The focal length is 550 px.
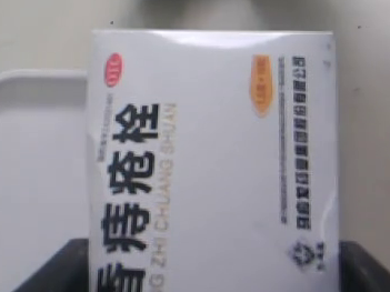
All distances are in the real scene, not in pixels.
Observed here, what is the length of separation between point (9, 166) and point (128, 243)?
0.660 ft

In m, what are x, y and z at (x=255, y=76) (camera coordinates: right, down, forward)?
(0.012, -0.014, 0.111)

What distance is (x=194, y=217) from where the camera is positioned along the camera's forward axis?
0.340 feet

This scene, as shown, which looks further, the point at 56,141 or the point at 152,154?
the point at 56,141

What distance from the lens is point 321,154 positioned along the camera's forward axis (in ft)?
0.348

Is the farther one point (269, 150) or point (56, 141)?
point (56, 141)

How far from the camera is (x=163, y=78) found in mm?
112

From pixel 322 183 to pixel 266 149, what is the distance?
0.013 meters

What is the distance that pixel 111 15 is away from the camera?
33.6 centimetres

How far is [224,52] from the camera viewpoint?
0.112 m

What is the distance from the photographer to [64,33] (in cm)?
33.4

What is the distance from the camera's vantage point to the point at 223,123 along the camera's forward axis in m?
0.108

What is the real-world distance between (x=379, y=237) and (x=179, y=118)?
157 millimetres

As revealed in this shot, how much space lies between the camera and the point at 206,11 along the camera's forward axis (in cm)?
32.4

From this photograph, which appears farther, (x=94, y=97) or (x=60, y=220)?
(x=60, y=220)

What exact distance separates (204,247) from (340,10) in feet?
0.788

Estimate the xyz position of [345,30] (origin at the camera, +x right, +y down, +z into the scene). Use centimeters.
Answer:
(8.3, -6.4, 29.9)

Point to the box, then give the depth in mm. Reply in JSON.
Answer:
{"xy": [215, 215], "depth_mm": 103}
